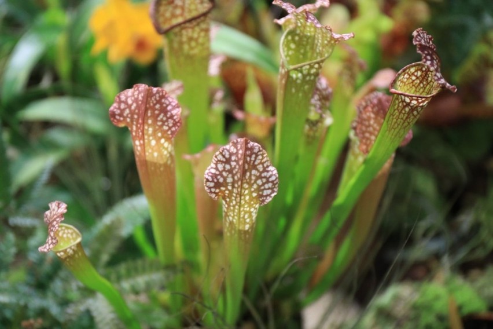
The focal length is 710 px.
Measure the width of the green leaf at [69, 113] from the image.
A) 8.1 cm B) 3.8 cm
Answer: B) 3.8 cm
